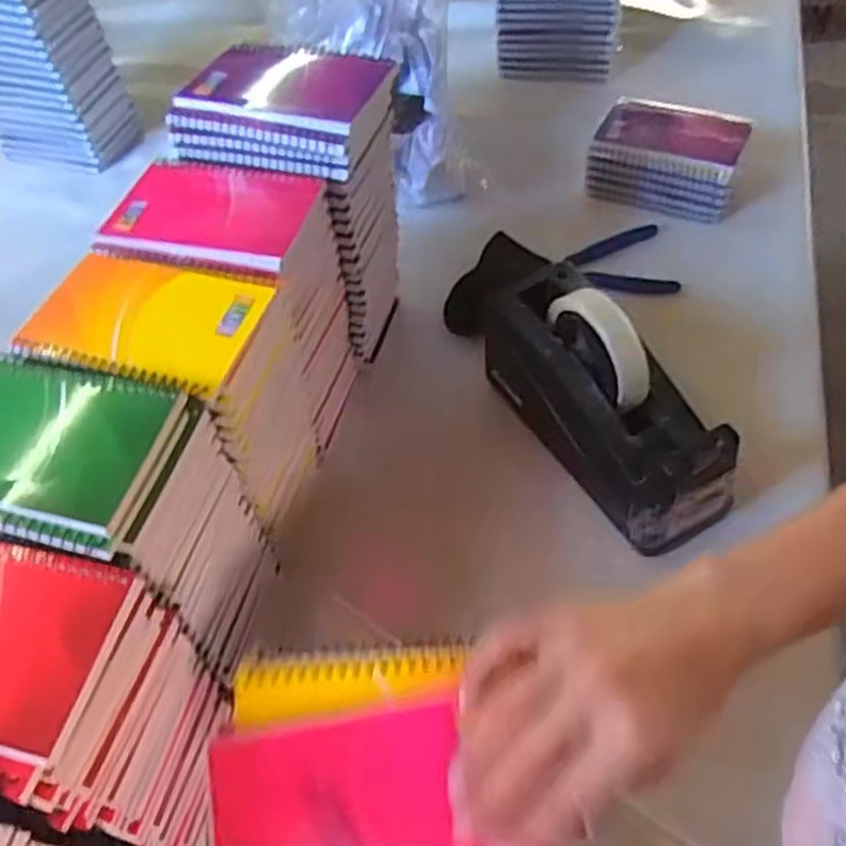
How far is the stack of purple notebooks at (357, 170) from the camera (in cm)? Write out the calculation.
Opposite edges: (361, 56), (363, 362)
Actual size ≈ 24.0 cm
Size in pixels = sqrt((363 - 361)^2 + (362 - 56)^2) = 306 px
Focal length ≈ 790 px
Distance = focal length * actual size / size in pixels = 790 * 24.0 / 306 = 62.0 cm
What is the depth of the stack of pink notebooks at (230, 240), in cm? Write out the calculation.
Opposite edges: (133, 183), (352, 385)
Actual size ≈ 21.9 cm
Size in pixels = sqrt((352 - 133)^2 + (385 - 183)^2) = 298 px
Distance = focal length * actual size / size in pixels = 790 * 21.9 / 298 = 58.1 cm
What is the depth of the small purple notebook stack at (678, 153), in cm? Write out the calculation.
Opposite edges: (591, 141), (737, 174)
Actual size ≈ 14.4 cm
Size in pixels = sqrt((737 - 591)^2 + (174 - 141)^2) = 150 px
Distance = focal length * actual size / size in pixels = 790 * 14.4 / 150 = 75.8 cm
